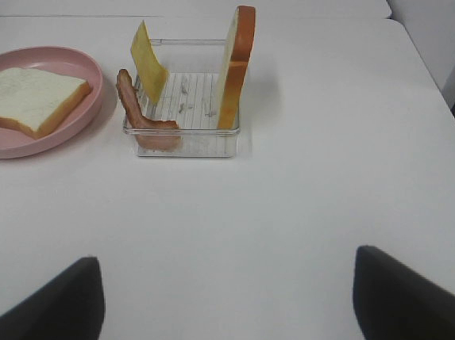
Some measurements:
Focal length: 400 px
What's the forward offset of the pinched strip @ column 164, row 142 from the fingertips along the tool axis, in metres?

0.344

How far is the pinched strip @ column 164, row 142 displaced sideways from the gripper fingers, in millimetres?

left 60

